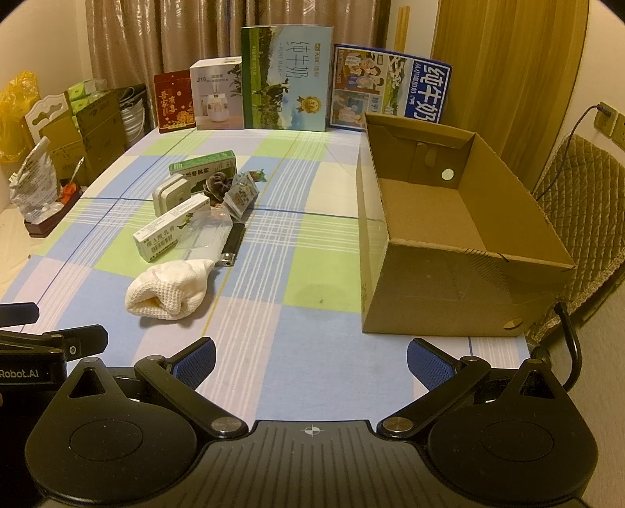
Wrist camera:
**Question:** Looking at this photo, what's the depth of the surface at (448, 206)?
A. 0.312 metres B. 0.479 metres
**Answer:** B. 0.479 metres

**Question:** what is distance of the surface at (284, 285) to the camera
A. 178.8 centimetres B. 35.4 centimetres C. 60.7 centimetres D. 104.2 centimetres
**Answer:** B. 35.4 centimetres

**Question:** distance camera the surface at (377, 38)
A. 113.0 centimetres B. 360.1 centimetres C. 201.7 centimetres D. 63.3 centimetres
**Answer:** A. 113.0 centimetres

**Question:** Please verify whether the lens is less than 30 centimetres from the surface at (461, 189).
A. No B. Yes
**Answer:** A. No

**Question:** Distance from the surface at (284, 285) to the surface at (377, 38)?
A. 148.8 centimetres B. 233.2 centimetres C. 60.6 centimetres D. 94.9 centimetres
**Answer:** A. 148.8 centimetres

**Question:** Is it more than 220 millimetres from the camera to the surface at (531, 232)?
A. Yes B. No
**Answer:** A. Yes

